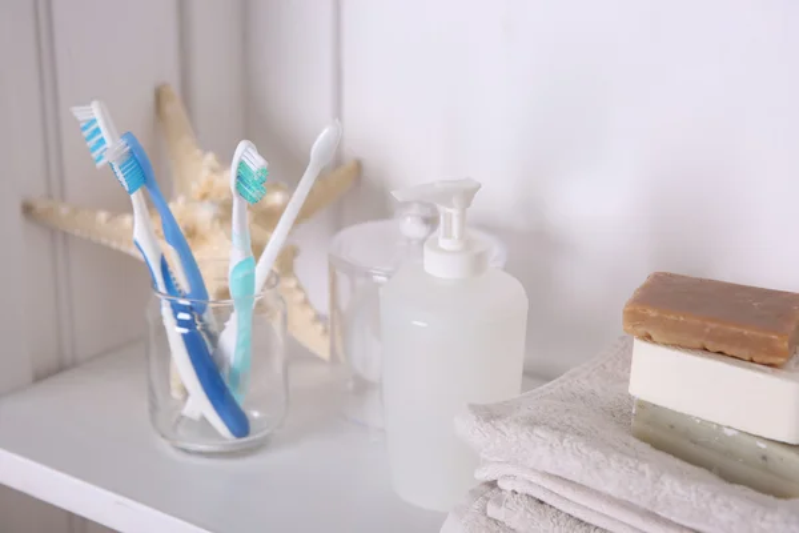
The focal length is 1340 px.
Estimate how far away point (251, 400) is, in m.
0.729
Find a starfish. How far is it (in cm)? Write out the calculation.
Pixel: (209, 219)
Edge pixels: (25, 200), (297, 251)
Span in pixels = √((297 - 25)² + (251 - 200)²) = 277 px
Actual span ≈ 15.6 cm
Depth = focal length · actual span / span in pixels = 1340 · 15.6 / 277 = 75.5 cm
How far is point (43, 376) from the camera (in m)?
0.781
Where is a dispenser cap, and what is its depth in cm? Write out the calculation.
Pixel: (450, 228)
Edge pixels: (437, 181), (462, 276)
Span in pixels = √((462 - 437)² + (276 - 181)²) = 98 px
Actual span ≈ 4.7 cm
Depth = focal length · actual span / span in pixels = 1340 · 4.7 / 98 = 64.3 cm
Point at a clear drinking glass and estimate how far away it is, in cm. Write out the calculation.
Pixel: (260, 375)
Edge pixels: (169, 443), (277, 281)
Span in pixels = √((277 - 169)² + (443 - 281)²) = 195 px
Actual span ≈ 10.5 cm
Depth = focal length · actual span / span in pixels = 1340 · 10.5 / 195 = 72.2 cm
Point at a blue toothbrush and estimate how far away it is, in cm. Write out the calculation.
Pixel: (163, 280)
Edge pixels: (91, 104), (229, 437)
Span in pixels = √((229 - 91)² + (437 - 104)²) = 360 px
Actual span ≈ 18.7 cm
Depth = focal length · actual span / span in pixels = 1340 · 18.7 / 360 = 69.6 cm
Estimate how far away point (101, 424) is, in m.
0.732
